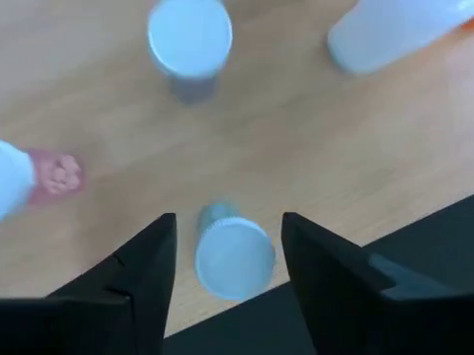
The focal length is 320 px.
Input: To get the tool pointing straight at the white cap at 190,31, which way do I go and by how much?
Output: 1.6 centimeters to the left / 6.3 centimeters up
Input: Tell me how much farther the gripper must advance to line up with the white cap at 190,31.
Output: ~1.3 centimeters
